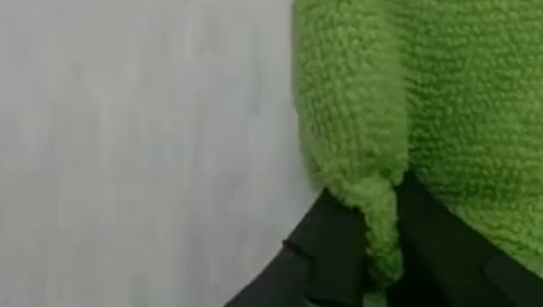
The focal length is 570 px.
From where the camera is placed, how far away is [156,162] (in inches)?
4.94

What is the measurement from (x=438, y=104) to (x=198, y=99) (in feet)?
0.178

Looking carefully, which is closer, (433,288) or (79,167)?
(433,288)

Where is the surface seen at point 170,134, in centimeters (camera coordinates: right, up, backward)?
(-2.2, 0.4, -12.7)

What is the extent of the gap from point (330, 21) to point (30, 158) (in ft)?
0.252

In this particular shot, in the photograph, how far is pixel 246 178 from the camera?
12.2cm

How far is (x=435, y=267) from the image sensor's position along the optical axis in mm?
70

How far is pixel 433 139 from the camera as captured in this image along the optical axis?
0.332 ft

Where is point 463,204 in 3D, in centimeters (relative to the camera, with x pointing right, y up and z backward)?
(3.6, -1.0, -10.5)

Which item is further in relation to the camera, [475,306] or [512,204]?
[512,204]

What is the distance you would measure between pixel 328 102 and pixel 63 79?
71 mm

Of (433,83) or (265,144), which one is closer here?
(433,83)

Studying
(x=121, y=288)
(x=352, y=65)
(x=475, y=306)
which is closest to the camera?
(x=475, y=306)

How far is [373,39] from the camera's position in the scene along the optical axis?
91 mm

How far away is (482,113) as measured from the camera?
9.9cm

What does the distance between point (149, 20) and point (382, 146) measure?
2.76 inches

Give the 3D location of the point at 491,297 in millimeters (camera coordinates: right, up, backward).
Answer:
(24, -16, -61)

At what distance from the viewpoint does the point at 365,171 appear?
93 mm

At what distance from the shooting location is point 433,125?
0.329 feet

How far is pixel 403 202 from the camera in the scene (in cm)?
9.0

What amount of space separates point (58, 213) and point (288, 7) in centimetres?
6.7

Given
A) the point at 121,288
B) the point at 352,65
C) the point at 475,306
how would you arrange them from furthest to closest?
the point at 121,288
the point at 352,65
the point at 475,306

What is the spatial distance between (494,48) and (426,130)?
1.9 cm
